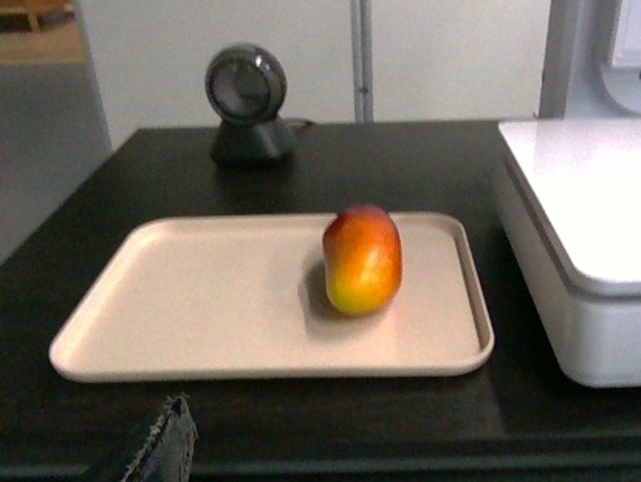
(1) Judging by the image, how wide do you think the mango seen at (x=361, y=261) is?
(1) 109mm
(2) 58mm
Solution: 2
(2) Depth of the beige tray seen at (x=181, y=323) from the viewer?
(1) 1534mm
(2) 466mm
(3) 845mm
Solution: 2
